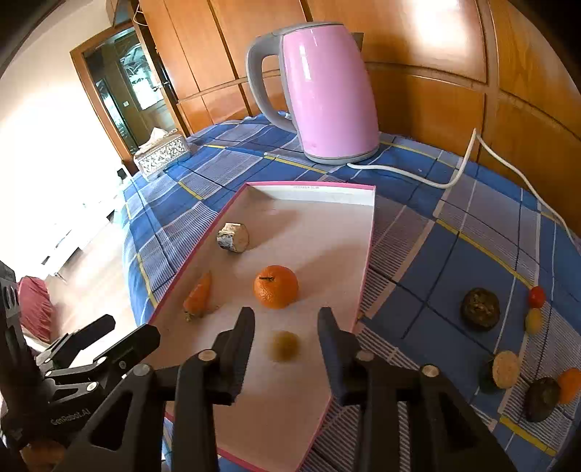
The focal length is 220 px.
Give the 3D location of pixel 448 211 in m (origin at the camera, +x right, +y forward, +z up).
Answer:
(0.208, 0.227, 0.054)

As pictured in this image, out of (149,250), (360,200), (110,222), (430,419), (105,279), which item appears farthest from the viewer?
(110,222)

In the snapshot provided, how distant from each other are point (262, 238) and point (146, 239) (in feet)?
0.802

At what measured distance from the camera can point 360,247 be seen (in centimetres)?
22.3

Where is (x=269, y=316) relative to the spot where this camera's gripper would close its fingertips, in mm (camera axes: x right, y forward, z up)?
(-16, 71, -22)

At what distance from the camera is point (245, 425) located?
0.455ft

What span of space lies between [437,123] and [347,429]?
483 mm

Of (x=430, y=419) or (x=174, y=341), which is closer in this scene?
(x=430, y=419)

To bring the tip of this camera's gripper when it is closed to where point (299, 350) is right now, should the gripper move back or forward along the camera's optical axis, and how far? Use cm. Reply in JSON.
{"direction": "forward", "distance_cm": 4.3}

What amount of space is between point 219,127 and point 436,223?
0.814 metres

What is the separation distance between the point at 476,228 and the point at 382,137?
26.1cm

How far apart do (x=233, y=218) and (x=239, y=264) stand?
0.078 metres

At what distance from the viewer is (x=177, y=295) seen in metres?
0.226

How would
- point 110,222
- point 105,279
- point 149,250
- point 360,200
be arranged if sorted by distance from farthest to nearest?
point 110,222
point 105,279
point 149,250
point 360,200

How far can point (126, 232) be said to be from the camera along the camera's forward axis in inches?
15.93

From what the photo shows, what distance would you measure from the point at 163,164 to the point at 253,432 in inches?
26.94

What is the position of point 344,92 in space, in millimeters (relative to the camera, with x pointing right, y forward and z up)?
(84, 251, 229)

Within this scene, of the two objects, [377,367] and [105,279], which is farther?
[105,279]

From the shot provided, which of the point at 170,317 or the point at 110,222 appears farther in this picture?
the point at 110,222

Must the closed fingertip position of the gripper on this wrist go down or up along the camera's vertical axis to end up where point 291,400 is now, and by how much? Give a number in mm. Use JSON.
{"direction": "down", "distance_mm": 78}

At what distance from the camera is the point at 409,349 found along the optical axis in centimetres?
15.2

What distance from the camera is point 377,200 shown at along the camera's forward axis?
264mm

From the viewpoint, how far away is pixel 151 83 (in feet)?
8.777

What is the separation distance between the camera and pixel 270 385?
15.8cm

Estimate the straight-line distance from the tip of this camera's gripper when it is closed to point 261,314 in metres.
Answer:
0.080

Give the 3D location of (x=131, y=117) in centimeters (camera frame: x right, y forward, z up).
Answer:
(-275.9, 271.7, 243.2)

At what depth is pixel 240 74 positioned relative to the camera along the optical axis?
582 mm
